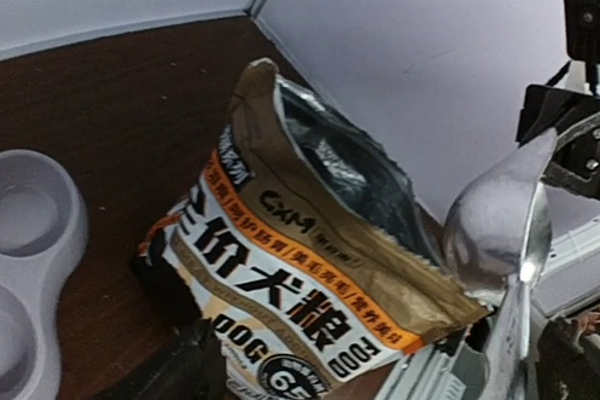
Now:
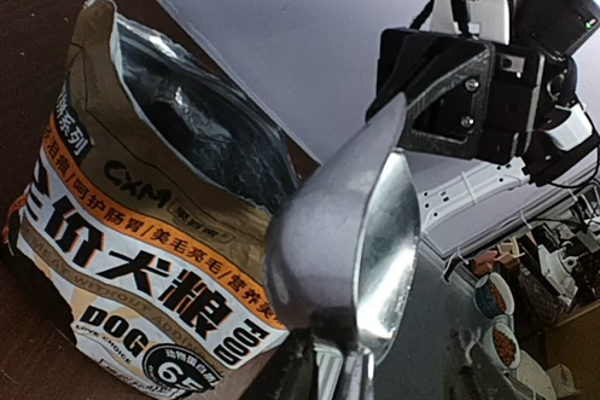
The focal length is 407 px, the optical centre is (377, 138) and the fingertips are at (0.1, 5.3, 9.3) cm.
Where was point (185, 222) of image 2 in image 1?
[323, 247]
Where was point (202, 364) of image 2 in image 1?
[314, 375]
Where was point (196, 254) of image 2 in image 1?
[327, 276]
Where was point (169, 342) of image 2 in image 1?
[288, 353]
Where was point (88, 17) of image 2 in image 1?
[251, 74]
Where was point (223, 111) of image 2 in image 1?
[360, 160]
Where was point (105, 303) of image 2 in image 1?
[236, 313]
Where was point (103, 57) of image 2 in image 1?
[266, 108]
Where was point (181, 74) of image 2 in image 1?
[328, 126]
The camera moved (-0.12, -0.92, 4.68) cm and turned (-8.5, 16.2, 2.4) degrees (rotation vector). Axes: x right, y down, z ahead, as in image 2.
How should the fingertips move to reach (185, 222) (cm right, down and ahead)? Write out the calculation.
In image 1: (323, 247)
Lens distortion: too large to triangulate
Depth by eye ≈ 20.3 cm
Right of the camera ≈ -10.5 cm
Down from the camera ≈ 4.6 cm
From the fingertips = (right, down, depth) - fingertips = (-10.5, 4.6, 20.3) - (0.1, 5.3, 9.3) = (-10.6, -0.7, 11.0) cm
Would closing now pinch that exact spot? no
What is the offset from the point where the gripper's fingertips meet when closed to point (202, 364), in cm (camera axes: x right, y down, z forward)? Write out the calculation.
In image 1: (314, 375)
Lens distortion: too large to triangulate
Depth by eye ≈ 23.6 cm
Right of the camera ≈ -12.2 cm
Down from the camera ≈ 15.7 cm
From the fingertips = (right, down, depth) - fingertips = (-12.2, 15.7, 23.6) - (0.1, 5.3, 9.3) = (-12.3, 10.4, 14.3) cm
Would closing now pinch that exact spot? no
